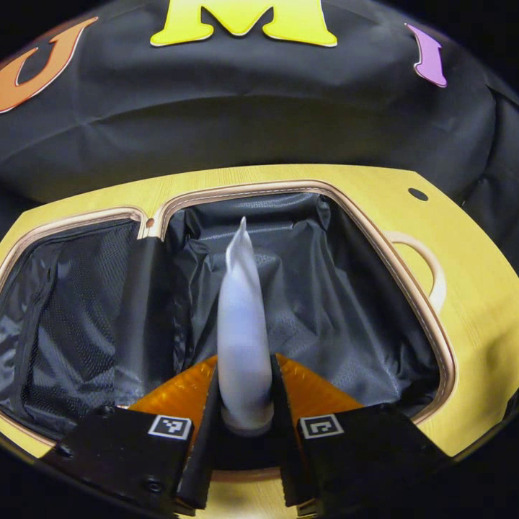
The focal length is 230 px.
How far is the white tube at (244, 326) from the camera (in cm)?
14.4
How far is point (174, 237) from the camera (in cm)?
24.2
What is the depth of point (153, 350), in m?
0.134
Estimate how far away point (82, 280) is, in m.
0.185
